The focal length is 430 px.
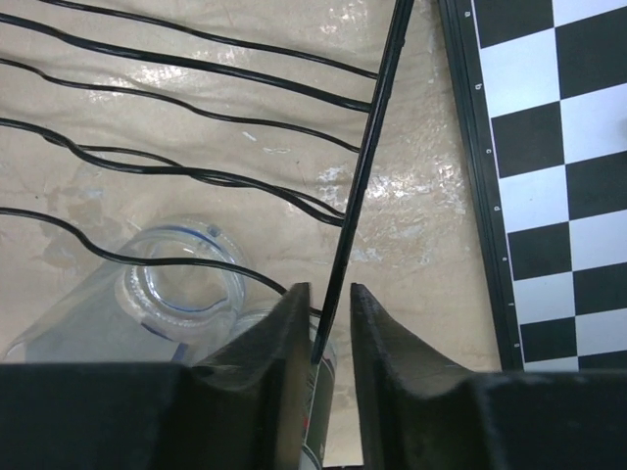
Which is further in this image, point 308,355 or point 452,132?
point 452,132

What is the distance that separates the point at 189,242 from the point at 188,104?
98 millimetres

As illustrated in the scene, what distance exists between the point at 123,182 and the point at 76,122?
0.05 m

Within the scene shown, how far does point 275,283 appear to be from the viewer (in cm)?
31.9

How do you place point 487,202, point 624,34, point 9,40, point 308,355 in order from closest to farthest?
point 308,355, point 624,34, point 487,202, point 9,40

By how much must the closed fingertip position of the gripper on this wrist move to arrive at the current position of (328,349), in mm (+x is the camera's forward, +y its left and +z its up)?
(188, -7, -62)

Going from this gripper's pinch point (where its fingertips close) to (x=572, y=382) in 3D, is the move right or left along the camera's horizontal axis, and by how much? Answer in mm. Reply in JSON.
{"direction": "right", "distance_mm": 17}

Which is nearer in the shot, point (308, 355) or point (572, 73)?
point (308, 355)

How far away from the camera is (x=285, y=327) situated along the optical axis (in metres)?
0.11

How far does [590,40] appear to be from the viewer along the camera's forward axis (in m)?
0.20

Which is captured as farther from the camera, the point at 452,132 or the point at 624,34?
the point at 452,132

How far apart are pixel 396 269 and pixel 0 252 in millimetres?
315

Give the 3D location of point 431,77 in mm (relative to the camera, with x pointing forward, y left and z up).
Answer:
(240, -67, 89)

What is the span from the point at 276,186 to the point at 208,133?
55 mm

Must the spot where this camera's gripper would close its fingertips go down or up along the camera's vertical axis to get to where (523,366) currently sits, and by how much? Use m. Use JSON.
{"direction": "down", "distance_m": 0.066}

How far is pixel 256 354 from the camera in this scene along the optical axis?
3.43 inches

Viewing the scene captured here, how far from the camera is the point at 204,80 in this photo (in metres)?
0.26

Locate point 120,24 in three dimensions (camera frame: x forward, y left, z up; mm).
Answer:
(256, 114, 124)

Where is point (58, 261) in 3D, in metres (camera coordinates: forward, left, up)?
(0.345, 0.203, -0.022)

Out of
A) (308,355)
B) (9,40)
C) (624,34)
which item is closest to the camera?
(308,355)

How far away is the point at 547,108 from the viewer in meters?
0.22

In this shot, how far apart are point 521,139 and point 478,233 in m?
0.06

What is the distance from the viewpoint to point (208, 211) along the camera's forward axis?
0.993ft

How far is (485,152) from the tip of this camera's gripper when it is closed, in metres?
0.15

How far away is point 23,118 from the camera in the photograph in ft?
0.96

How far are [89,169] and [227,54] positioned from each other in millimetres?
132

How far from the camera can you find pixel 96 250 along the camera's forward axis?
0.33 meters
